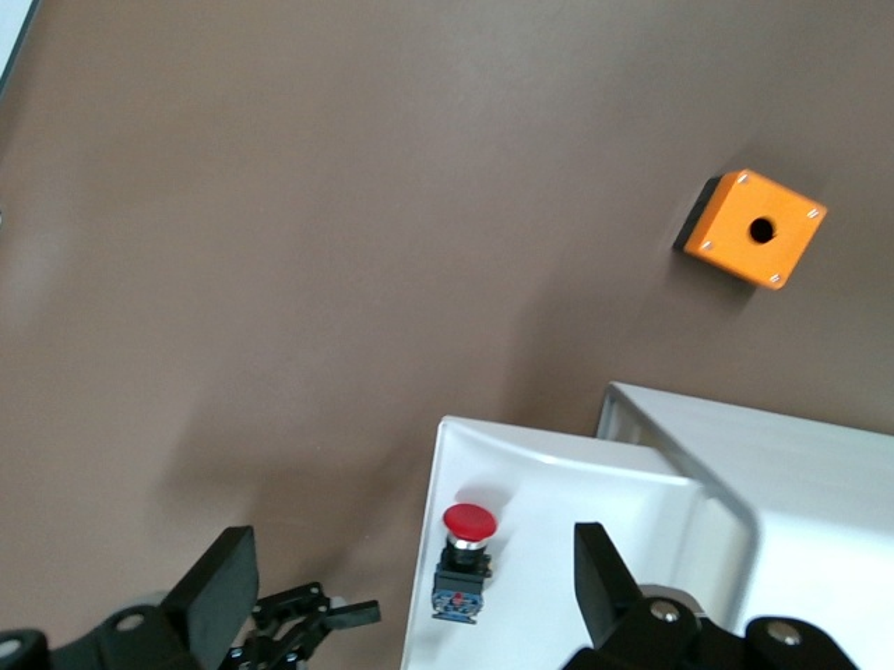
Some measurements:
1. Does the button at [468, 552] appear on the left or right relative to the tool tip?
Right.
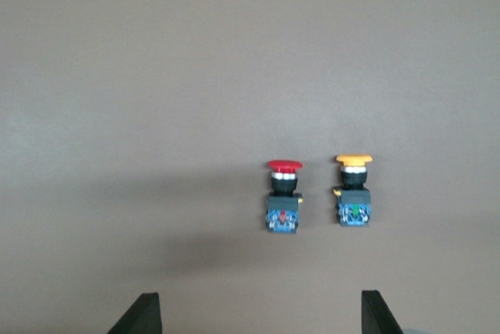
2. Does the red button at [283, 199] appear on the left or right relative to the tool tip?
Right.
